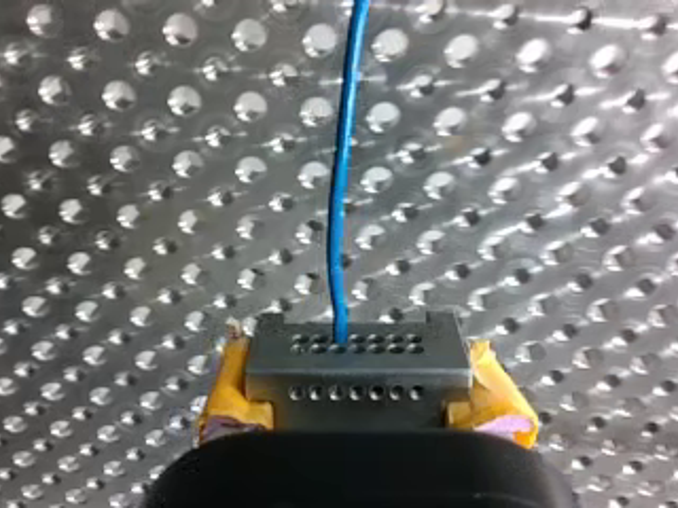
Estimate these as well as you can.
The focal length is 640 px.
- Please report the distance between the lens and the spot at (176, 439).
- I'd estimate 26.2 cm.
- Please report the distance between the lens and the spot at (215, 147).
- I'd estimate 20.1 cm.
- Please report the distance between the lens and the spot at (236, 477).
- I'd estimate 7.7 cm.
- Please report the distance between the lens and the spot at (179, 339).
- I'd estimate 23.8 cm.
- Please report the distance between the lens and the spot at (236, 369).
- I'd estimate 12.6 cm.
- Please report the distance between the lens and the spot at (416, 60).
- I'd estimate 18.2 cm.
